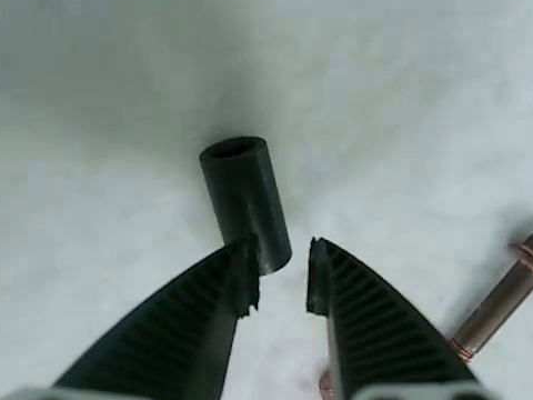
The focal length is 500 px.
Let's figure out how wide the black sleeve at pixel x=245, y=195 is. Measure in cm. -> Best guess: 1.8 centimeters.
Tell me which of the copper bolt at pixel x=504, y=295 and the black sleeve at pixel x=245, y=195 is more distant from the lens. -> The copper bolt lies farther out.
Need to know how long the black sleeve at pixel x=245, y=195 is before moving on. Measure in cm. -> Maybe 3.8 centimeters.
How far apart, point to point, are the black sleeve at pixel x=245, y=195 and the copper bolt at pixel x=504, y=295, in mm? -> approx 111 millimeters
